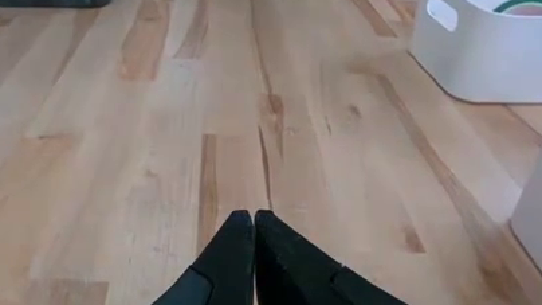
From the camera's point of view, which is nearer: the surface at (303, 16) or the surface at (502, 49)? The surface at (502, 49)
Is the surface at (110, 90) less than 60 centimeters away from where the picture was taken? (Y/N) Y
What distance is there between the surface at (423, 93) and the surface at (411, 143)? Measure in cm. ~8.8 centimeters
distance the surface at (303, 16) and the surface at (110, 90)
Measure in cm. ~28.1 centimeters
Given the surface at (338, 251) and the surface at (411, 143), return the one closer to the camera. The surface at (338, 251)
